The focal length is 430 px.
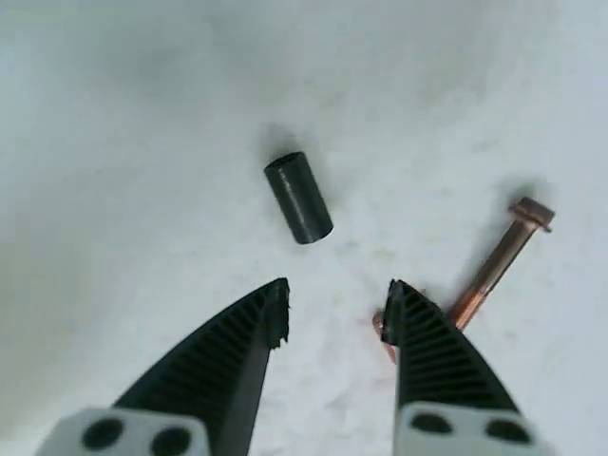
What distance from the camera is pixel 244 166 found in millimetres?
176

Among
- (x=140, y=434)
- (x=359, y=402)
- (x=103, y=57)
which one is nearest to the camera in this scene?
(x=140, y=434)

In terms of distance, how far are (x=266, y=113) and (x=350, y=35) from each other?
0.147 ft

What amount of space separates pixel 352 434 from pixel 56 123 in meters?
0.200

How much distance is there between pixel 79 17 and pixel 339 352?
0.176 metres

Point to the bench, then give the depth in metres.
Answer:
(115, 114), 0.160 metres

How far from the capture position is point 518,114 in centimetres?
19.3

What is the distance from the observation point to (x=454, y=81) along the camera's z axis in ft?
0.601

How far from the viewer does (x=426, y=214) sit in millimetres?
199

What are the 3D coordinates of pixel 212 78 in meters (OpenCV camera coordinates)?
(-0.039, -0.057, 0.163)

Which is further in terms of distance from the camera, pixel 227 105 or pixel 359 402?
pixel 359 402

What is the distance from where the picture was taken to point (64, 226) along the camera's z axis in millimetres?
168

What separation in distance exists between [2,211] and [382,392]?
7.46 inches

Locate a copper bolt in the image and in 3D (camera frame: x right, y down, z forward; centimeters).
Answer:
(499,255), at (8.6, 1.2, 20.1)

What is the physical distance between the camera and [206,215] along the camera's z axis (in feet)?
0.584

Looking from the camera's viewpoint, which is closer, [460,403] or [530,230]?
[460,403]

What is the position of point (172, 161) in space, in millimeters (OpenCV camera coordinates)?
(-56, -26, 169)

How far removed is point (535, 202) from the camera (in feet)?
0.632

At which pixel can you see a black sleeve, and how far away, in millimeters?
[299,199], 168 millimeters

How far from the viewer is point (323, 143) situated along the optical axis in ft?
0.589
